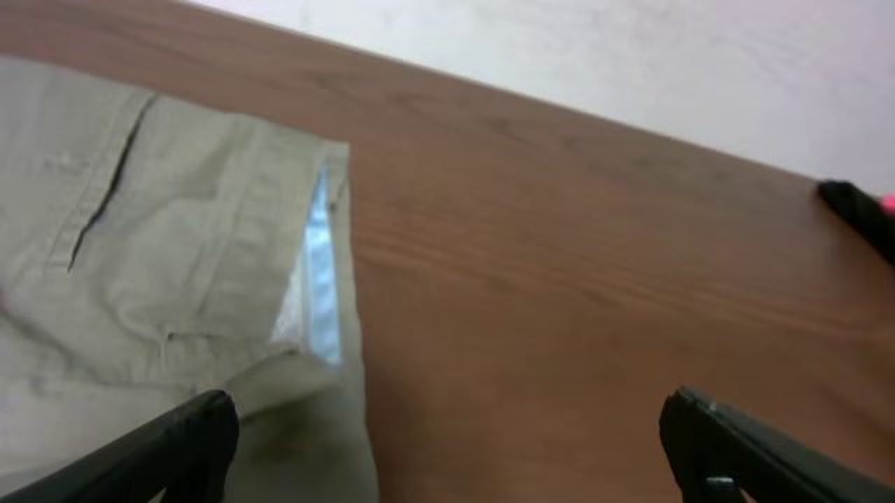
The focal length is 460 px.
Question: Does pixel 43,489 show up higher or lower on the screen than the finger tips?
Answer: Lower.

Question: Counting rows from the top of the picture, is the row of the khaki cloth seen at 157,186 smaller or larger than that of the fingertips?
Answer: Smaller.

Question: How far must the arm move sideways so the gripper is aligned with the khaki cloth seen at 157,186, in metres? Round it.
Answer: 0.17 m to the left.

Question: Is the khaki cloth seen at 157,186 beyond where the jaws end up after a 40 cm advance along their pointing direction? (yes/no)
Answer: No.

